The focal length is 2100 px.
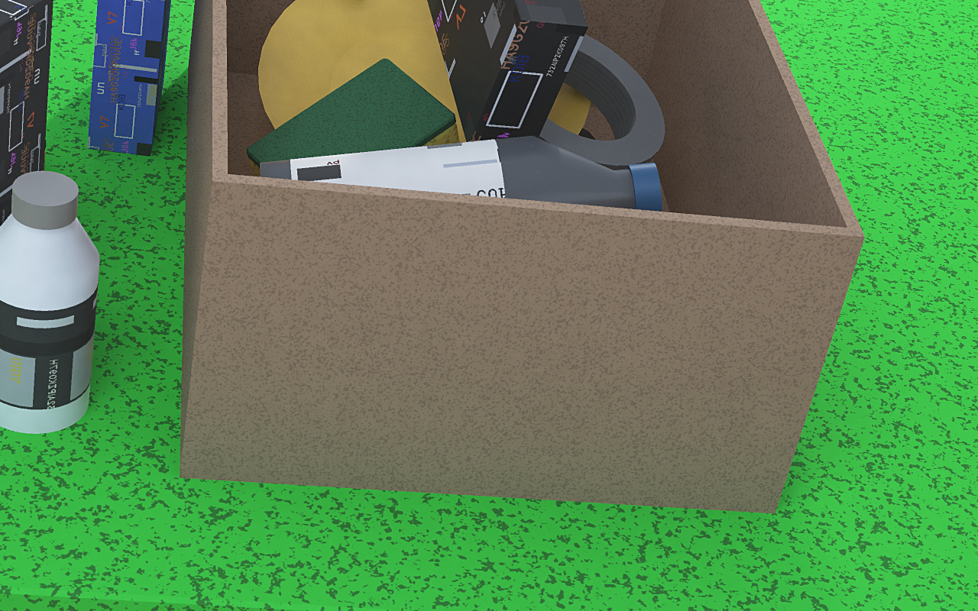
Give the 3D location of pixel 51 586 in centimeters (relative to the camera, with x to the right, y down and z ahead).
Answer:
(-19.5, 12.6, 93.9)

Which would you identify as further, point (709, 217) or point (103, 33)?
point (103, 33)

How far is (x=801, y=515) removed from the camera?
1070 millimetres

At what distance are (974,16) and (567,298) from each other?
0.739 meters

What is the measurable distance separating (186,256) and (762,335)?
1.055ft

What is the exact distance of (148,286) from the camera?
1136 mm

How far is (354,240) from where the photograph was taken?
37.12 inches

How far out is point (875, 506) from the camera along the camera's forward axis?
1.086m

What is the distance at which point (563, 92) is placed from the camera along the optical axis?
3.988 feet

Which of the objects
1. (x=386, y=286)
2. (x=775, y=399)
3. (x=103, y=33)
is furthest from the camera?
(x=103, y=33)

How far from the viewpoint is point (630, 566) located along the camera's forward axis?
1.016 metres

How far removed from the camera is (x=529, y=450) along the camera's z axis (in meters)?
1.026

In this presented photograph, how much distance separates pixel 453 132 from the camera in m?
1.136

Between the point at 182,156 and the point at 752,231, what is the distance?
419 mm

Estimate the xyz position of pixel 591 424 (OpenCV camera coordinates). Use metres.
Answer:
(0.049, 0.058, 1.020)

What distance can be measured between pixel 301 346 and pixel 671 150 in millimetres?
392

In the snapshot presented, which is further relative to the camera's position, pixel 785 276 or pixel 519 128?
pixel 519 128
